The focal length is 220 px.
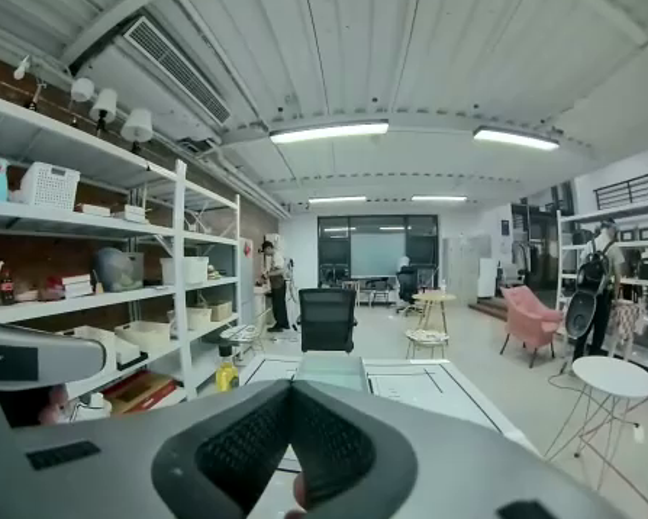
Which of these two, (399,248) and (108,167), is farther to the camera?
(399,248)

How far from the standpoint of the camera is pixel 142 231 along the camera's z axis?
109.6 centimetres

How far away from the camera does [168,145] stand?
6.458 ft

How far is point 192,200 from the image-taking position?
1982mm

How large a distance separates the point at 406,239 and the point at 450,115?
3.25 meters

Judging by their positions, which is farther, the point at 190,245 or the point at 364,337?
the point at 364,337

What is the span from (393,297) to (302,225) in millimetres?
2931

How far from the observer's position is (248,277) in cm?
291.8

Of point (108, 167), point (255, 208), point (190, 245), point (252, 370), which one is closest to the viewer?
point (252, 370)

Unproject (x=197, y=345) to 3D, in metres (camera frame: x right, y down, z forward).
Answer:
(-1.528, 1.059, 2.285)

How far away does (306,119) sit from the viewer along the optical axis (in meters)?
2.45

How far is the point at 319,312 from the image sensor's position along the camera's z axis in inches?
74.80

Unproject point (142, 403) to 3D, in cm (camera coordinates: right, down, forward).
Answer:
(-120.4, 98.3, 99.9)

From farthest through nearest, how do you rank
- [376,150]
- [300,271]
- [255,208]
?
[300,271] > [255,208] > [376,150]

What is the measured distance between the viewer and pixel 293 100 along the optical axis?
2.13 meters

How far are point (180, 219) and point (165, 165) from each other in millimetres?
1218

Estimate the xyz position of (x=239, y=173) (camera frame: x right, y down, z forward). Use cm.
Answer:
(-123.4, -132.6, 305.8)

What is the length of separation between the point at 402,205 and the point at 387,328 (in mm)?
2991

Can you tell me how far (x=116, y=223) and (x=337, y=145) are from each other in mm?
3052

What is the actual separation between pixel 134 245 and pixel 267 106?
6.715 ft

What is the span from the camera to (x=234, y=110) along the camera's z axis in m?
2.16

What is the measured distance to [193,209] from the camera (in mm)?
2375
